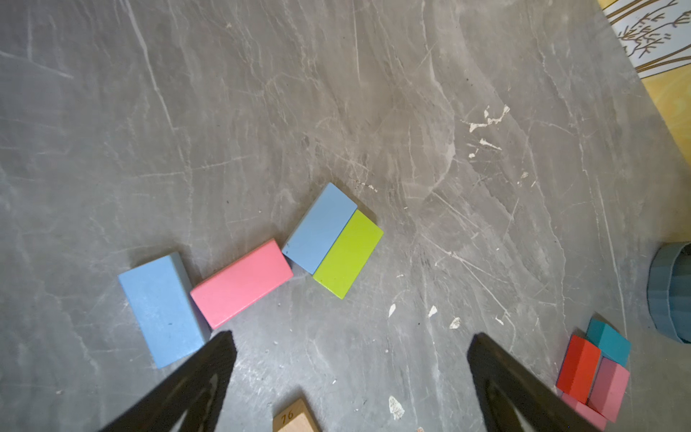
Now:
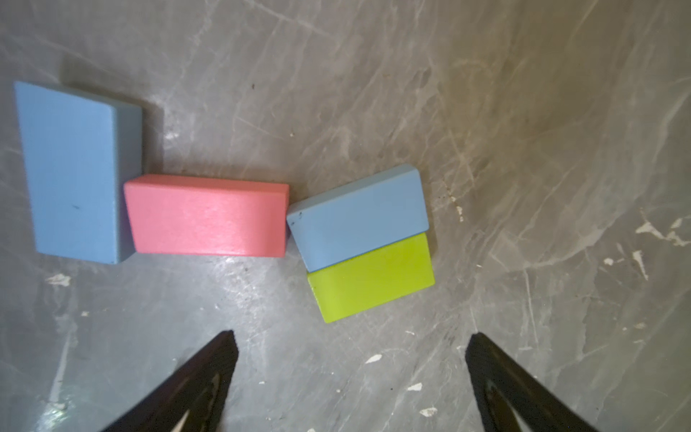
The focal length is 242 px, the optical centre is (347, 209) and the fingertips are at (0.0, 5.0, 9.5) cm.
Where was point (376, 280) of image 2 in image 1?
[351, 252]
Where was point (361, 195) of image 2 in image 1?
[312, 213]
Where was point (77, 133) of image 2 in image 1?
[156, 280]
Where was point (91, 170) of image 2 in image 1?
[170, 296]
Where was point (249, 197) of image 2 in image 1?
[256, 256]
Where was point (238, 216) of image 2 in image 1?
[256, 269]
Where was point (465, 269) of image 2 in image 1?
[399, 215]
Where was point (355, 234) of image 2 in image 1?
[322, 235]
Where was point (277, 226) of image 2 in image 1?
[280, 261]
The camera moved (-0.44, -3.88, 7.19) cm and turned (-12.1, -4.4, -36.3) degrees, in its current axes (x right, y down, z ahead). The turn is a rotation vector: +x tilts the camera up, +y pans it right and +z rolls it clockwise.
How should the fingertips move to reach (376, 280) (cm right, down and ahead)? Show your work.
Match in image 1: (351, 252)
Lens distortion: small
Corrected for the turn = (351, 252) rotated by (12.1, 4.4, 36.3) degrees = (358, 204)
Disparity in y = 204 - 280 = -76 px
Pixels from centre = 204 - 209 = -5 px
Depth = (focal length × move down - pixels from centre × move ahead) / disparity = (242 × (-3.88) - (-5) × 7.19) / (-76) = (-938.96 - (-35.95)) / (-76) = -903.01 / (-76) = 11.9 cm
Right of the camera ≈ 1.5 cm
Down from the camera ≈ 3.3 cm
Offset = (right, down, depth) - fingertips = (1.5, 3.3, 11.9) - (0.0, 5.0, 9.5) = (1.5, -1.7, 2.4) cm
If I closed now, would that point be between the fingertips? no
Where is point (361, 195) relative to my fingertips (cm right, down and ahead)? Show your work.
Match in image 1: (312, 213)
Lens distortion: small
Corrected for the turn = (312, 213) rotated by (12.1, 4.4, 36.3) degrees = (349, 148)
Disparity in y = 148 - 195 = -47 px
Pixels from centre = 148 - 209 = -61 px
Depth = (focal length × move down - pixels from centre × move ahead) / disparity = (242 × (-3.88) - (-61) × 7.19) / (-47) = (-938.96 - (-438.59)) / (-47) = -500.37 / (-47) = 10.6 cm
Right of the camera = (x - centre x) × depth / focal length = (361 - 347) × 10.6 / 242 = 0.6 cm
Down from the camera = (y - centre y) × depth / focal length = (195 - 209) × 10.6 / 242 = -0.6 cm
Offset = (right, down, depth) - fingertips = (0.6, -0.6, 10.6) - (0.0, 5.0, 9.5) = (0.6, -5.6, 1.1) cm
If I closed now, would that point be between the fingertips? no
